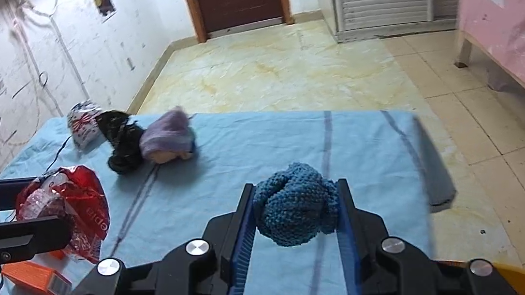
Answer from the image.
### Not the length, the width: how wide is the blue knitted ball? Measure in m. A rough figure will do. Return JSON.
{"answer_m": 0.03}

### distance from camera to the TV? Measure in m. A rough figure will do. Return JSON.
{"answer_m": null}

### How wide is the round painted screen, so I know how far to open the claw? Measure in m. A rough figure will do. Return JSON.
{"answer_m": null}

